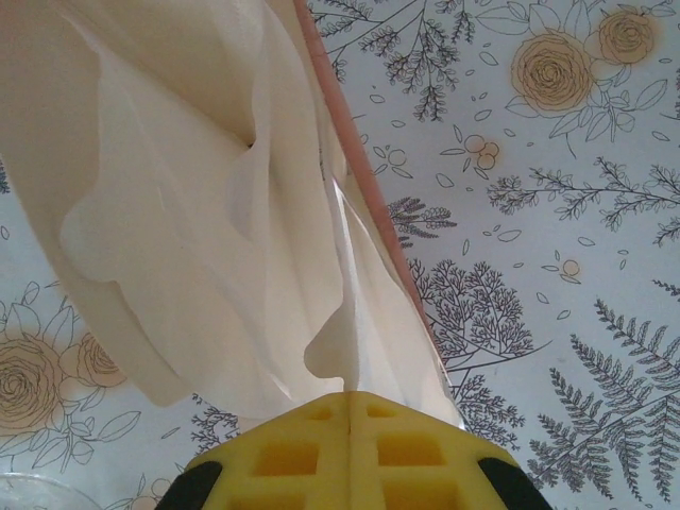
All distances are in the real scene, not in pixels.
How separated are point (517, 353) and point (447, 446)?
0.134 metres

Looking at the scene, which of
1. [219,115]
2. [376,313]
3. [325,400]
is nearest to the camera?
[325,400]

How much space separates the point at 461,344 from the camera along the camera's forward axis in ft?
0.608

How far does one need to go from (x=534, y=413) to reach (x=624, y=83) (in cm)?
16.1

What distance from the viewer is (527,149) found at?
19.3 cm

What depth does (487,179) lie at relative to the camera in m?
0.191

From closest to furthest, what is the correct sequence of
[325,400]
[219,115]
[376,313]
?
[325,400]
[376,313]
[219,115]

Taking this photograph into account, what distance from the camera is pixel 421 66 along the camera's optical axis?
19.5 centimetres

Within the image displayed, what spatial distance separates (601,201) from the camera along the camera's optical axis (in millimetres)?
192

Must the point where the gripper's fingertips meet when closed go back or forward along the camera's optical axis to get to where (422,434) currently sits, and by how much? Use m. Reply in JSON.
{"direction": "back", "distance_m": 0.022}

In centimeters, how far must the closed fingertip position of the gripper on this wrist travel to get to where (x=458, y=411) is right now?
10.9

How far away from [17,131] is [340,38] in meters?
0.156

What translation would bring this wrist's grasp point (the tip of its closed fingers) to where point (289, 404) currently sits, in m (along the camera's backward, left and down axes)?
(-0.081, 0.024, 0.028)

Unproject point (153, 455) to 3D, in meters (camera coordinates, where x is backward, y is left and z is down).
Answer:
(-0.178, 0.082, 0.087)

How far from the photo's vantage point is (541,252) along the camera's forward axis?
0.189 metres

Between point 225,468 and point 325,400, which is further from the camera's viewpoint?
point 325,400

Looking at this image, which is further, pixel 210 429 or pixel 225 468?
pixel 210 429

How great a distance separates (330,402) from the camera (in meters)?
0.084

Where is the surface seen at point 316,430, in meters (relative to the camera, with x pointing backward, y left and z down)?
(-0.073, 0.005, 0.031)

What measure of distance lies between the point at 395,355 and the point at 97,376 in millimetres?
131

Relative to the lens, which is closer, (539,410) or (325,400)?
(325,400)

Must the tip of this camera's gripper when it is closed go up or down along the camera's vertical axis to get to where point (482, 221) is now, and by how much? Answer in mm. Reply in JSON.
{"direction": "up", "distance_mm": 51}

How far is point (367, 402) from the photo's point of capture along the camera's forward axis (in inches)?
3.30

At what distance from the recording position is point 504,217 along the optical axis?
7.49 inches

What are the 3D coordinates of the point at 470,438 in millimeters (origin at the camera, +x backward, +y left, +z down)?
(-69, -21, 31)

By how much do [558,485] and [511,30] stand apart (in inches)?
8.30

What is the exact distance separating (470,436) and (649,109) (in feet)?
0.669
